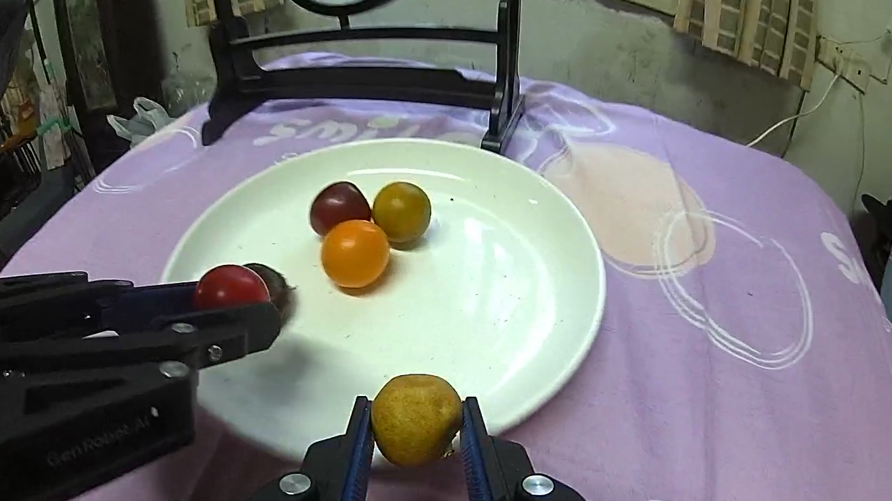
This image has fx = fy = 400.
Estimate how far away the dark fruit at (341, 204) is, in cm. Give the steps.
Physical span ≈ 3.7 cm
Opposite edges: (309, 216), (364, 197)
Span in the image = √((364 - 309)² + (216 - 197)²) = 58 px
Distance from the camera = focal length × physical span / span in the image = 400 × 3.7 / 58 = 25.5 cm
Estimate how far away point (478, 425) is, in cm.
9.9
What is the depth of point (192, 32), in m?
1.02
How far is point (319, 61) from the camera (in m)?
0.52
